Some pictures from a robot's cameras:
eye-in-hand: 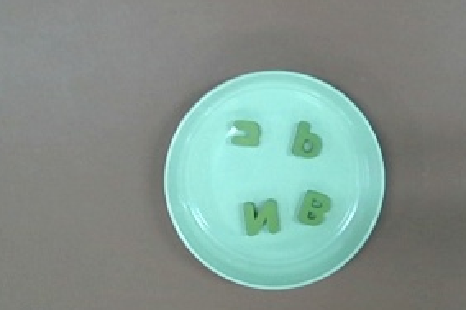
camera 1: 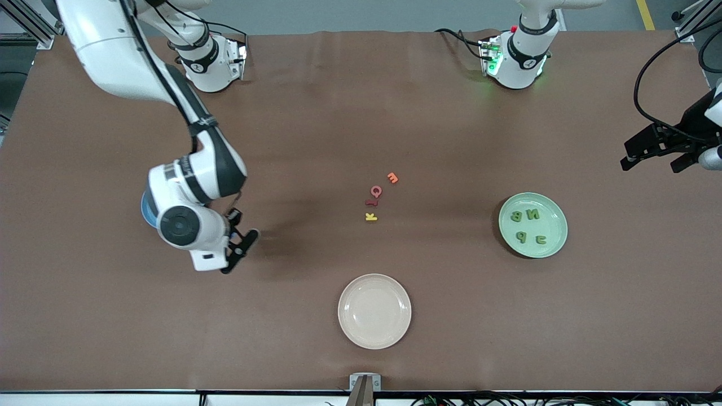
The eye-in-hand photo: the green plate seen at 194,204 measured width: 20.0cm
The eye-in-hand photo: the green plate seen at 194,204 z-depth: 59.2cm
